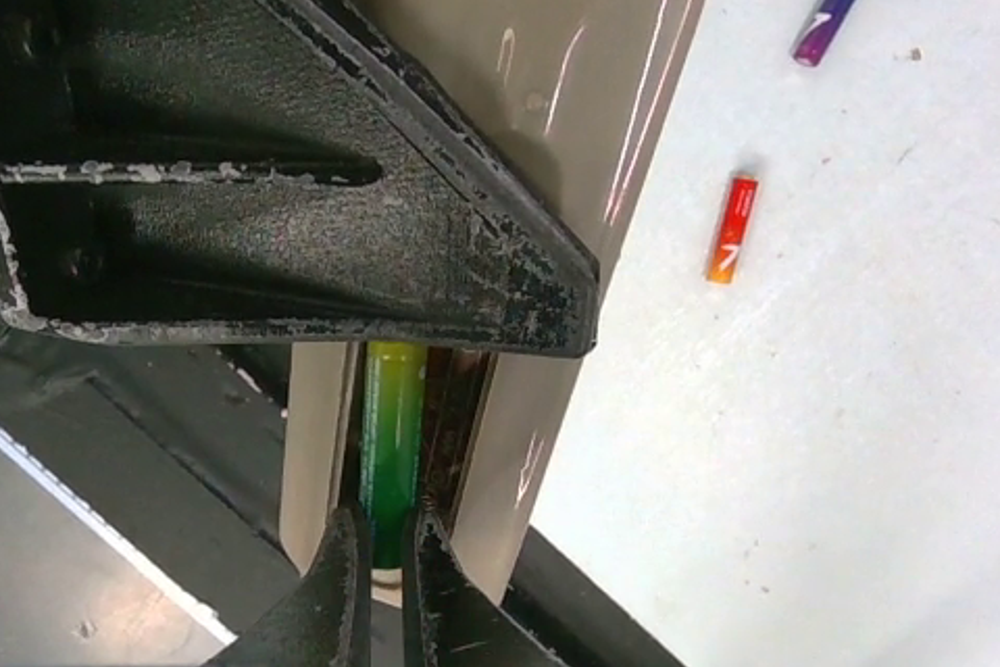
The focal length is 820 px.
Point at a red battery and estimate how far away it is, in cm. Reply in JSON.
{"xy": [723, 267], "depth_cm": 34.1}
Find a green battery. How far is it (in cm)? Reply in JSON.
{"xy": [394, 363], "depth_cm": 13.1}
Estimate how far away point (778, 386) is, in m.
0.360
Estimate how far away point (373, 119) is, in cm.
10.1
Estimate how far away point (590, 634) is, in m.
0.413
